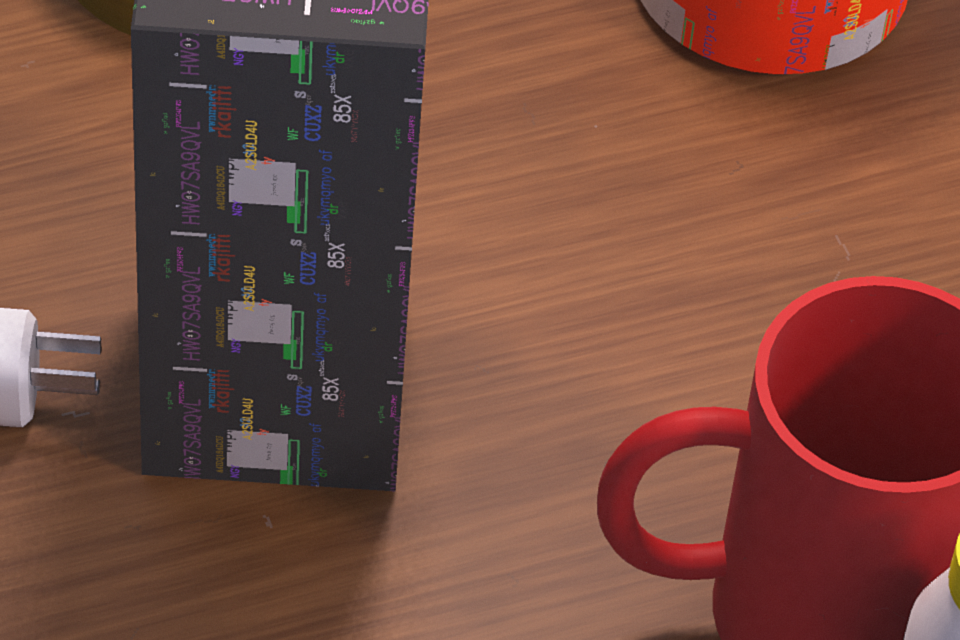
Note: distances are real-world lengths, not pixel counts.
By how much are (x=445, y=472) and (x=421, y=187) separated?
4.13 inches

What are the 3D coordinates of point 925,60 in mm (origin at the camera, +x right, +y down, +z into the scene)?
(139, -81, 1174)

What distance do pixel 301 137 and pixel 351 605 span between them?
157 millimetres

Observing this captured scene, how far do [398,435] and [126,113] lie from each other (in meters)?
0.163

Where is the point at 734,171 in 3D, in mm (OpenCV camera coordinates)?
(77, -45, 1142)

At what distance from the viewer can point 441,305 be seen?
110.4cm

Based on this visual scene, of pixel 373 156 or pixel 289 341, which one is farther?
pixel 289 341

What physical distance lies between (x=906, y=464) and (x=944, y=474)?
0.046 feet

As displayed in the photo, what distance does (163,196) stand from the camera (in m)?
0.963

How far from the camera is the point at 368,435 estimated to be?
1040 mm

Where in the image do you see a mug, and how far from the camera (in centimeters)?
[802,511], 96.2 centimeters

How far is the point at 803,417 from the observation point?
1.023 m

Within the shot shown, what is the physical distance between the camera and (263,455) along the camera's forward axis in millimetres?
1050

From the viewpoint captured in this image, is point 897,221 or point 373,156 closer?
point 373,156

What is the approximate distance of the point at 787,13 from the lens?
44.76 inches

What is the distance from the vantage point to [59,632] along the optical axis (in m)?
1.027

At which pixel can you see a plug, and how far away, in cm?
(27,370), 104.5 cm

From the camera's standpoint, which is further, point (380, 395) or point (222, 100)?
point (380, 395)

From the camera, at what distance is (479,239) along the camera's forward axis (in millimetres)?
1120
